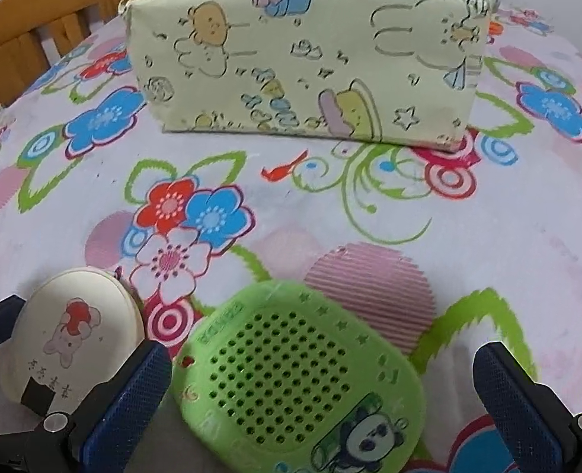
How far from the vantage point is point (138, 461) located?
0.368 ft

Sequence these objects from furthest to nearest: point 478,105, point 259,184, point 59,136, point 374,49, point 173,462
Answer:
point 59,136, point 478,105, point 259,184, point 374,49, point 173,462

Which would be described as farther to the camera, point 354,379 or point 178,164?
point 178,164

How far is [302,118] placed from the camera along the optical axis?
0.20 metres

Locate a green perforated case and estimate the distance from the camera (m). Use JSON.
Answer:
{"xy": [301, 398], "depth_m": 0.117}

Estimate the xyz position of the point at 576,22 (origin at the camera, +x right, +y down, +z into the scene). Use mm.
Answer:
(525, -412, 437)

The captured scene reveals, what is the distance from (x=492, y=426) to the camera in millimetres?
107

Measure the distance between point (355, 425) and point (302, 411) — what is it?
1.9 centimetres

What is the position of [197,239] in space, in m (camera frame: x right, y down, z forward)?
(-0.046, 0.002, 0.176)

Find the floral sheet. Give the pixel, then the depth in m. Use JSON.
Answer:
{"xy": [532, 250], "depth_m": 0.151}

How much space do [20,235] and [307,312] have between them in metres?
0.20

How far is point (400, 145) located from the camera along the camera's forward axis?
0.671 feet

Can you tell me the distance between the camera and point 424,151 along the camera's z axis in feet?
0.66

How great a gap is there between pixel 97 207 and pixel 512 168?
0.25 metres

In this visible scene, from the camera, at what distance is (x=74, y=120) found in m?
0.27

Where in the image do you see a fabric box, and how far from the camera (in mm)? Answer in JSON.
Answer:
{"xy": [307, 72], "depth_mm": 172}

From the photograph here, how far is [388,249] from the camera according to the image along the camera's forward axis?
161mm

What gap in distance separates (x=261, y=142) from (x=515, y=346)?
17.6 cm

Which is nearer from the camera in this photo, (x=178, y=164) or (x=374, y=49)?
(x=374, y=49)

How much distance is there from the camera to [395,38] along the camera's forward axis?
0.15 meters
